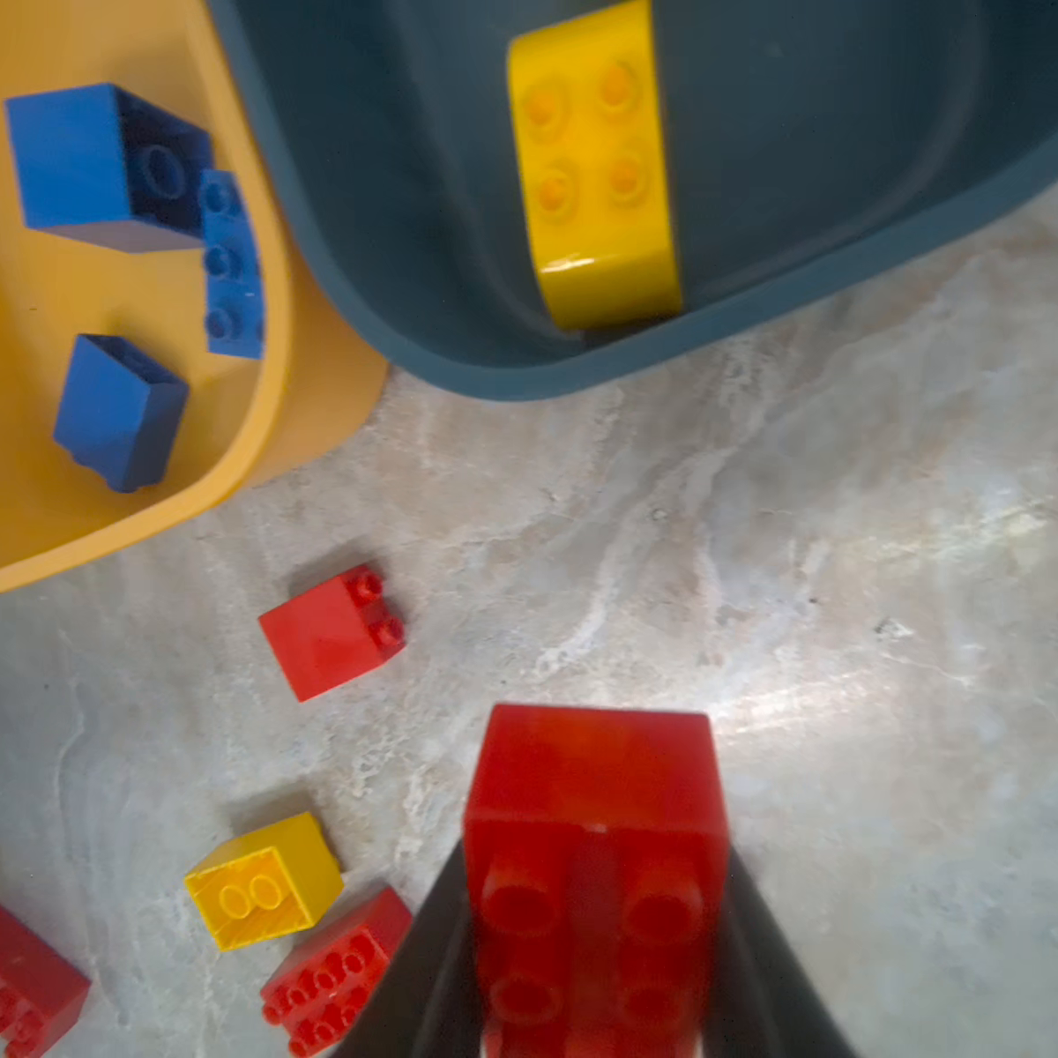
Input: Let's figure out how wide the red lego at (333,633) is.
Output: That'd be about 0.041 meters.
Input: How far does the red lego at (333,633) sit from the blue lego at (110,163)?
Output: 0.138 meters or so.
